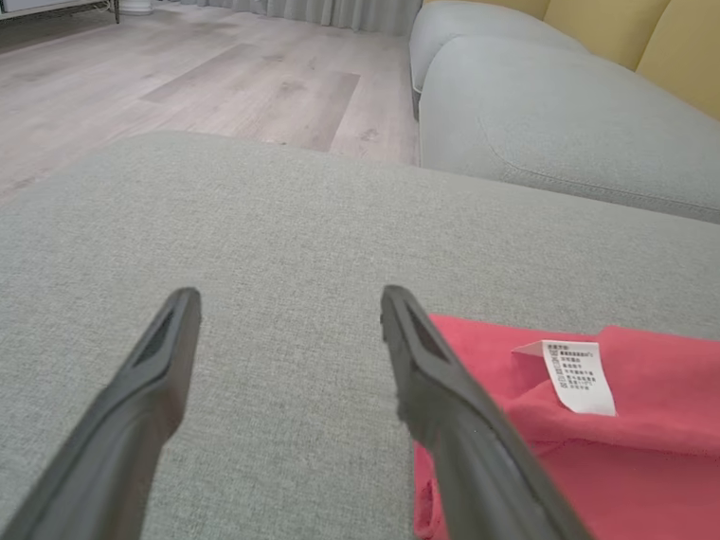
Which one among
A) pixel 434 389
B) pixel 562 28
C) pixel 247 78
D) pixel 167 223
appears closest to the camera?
pixel 434 389

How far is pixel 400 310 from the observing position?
0.327 feet

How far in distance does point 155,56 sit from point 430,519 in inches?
93.47

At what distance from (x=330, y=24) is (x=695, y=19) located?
268.9 centimetres

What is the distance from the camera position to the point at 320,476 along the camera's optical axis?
7.80 inches

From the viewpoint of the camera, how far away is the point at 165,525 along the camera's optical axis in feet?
0.564

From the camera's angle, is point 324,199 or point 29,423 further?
point 324,199

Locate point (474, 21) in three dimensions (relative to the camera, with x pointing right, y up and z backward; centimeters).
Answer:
(43.9, 96.8, -186.1)

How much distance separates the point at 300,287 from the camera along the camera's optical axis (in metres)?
0.283

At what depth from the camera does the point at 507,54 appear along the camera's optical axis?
3.914 feet

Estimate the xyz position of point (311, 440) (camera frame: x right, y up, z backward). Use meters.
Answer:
(-0.022, -0.077, -0.209)

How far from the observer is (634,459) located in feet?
0.718

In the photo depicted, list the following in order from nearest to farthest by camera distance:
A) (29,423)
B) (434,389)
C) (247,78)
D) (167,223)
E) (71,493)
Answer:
(71,493) → (434,389) → (29,423) → (167,223) → (247,78)

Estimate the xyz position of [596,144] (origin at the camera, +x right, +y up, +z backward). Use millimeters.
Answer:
(333, 179, -708)

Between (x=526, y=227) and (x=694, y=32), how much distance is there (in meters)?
1.294

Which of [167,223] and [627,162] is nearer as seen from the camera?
[167,223]

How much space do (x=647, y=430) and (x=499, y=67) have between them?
39.29 inches

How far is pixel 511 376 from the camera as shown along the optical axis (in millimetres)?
236

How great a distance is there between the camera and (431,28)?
196.1 centimetres

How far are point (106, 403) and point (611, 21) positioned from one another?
6.937ft

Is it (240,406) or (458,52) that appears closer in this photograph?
(240,406)

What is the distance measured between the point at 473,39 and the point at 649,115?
0.711m

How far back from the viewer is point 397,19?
3410 mm
